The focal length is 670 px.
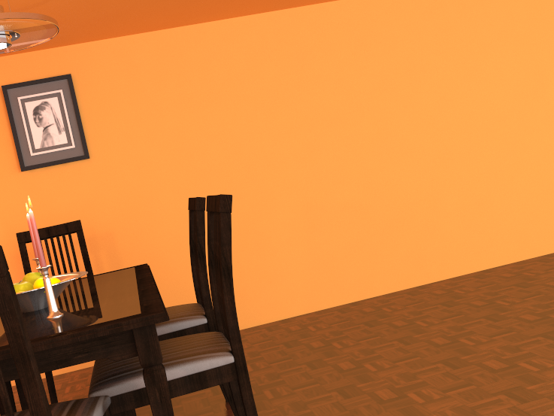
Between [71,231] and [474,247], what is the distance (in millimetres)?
2402

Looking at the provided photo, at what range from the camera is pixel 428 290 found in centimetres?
381

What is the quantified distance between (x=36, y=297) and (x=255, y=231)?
6.54ft

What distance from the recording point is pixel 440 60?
4009 millimetres

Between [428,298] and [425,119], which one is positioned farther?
[425,119]

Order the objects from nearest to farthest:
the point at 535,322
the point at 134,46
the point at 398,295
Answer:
1. the point at 535,322
2. the point at 134,46
3. the point at 398,295

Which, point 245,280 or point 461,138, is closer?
point 245,280

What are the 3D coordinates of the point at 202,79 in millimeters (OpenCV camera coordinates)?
(-412, -709, 3695)

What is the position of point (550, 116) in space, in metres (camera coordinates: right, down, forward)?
(1.66, -0.56, 4.17)

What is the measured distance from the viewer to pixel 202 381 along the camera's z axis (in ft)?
5.47

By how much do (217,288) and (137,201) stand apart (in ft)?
6.03

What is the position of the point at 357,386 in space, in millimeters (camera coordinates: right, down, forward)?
(295, 655, 2446)

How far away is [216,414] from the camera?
2422mm

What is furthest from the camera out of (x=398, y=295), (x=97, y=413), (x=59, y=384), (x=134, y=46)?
(x=398, y=295)

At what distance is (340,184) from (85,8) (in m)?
1.70

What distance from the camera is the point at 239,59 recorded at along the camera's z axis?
147 inches

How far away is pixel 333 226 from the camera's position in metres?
3.87

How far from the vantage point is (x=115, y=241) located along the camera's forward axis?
359cm

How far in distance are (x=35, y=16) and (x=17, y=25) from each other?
0.27 feet

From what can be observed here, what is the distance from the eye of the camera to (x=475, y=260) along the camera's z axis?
4067 millimetres

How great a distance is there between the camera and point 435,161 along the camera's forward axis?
4.00m

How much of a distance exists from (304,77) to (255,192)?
710 mm

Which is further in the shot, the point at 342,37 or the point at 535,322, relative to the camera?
the point at 342,37
